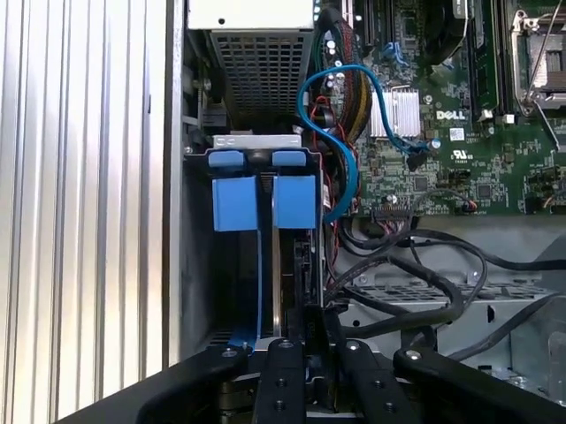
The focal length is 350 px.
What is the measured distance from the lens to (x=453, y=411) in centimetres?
8.6

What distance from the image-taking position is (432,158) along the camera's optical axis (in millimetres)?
318

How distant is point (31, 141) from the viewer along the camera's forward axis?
12.72 inches

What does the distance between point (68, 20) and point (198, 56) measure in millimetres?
239

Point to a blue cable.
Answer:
[352, 168]

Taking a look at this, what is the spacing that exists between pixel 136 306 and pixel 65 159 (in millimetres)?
153

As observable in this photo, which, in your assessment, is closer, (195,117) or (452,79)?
(195,117)

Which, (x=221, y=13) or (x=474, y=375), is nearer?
(x=474, y=375)

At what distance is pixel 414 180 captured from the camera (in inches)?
12.42

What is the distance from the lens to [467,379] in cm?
8.6

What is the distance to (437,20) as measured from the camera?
0.281 m

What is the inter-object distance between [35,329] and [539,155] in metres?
0.485

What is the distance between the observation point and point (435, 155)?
1.043 ft

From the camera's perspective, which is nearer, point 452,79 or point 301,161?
point 301,161

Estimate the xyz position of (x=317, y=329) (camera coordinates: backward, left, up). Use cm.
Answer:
(-13.5, -1.3, -4.4)

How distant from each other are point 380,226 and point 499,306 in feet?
0.364

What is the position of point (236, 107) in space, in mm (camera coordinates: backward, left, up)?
(-264, 35, 83)

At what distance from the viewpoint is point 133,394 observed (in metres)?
0.083

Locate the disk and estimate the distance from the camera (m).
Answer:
[292,266], 0.180 m
